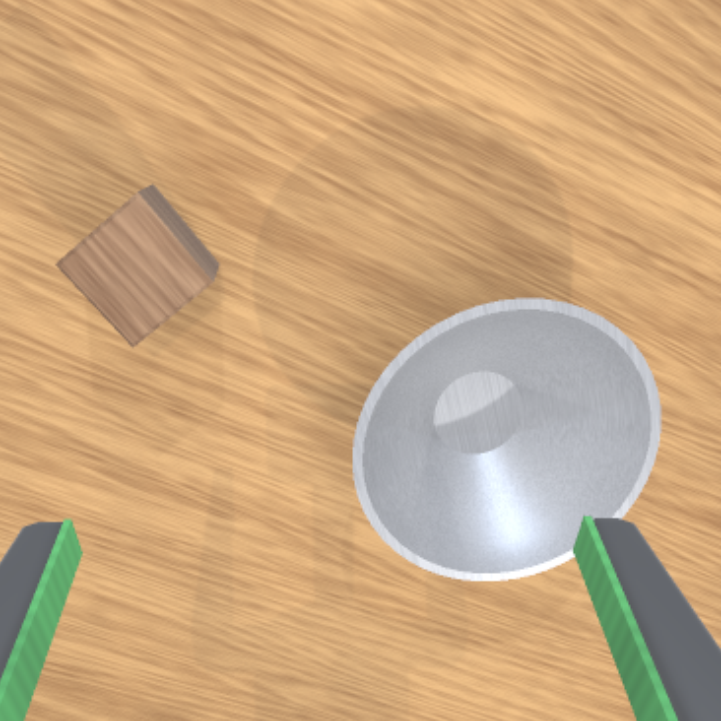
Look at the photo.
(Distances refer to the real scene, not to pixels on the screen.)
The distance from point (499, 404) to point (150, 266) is 16.6 cm.
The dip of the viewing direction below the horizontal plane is 71°.
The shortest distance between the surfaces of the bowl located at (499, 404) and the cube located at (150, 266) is 7.1 cm.
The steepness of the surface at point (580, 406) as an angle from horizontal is 44°.
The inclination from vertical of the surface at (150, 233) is 88°.
